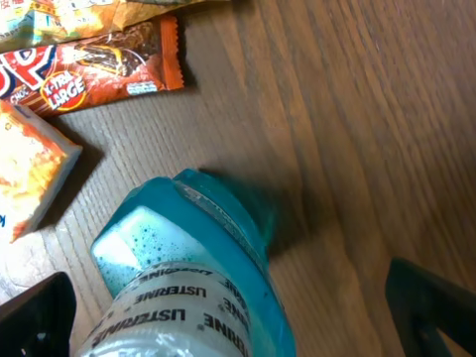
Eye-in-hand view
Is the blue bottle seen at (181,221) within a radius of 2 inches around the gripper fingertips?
yes

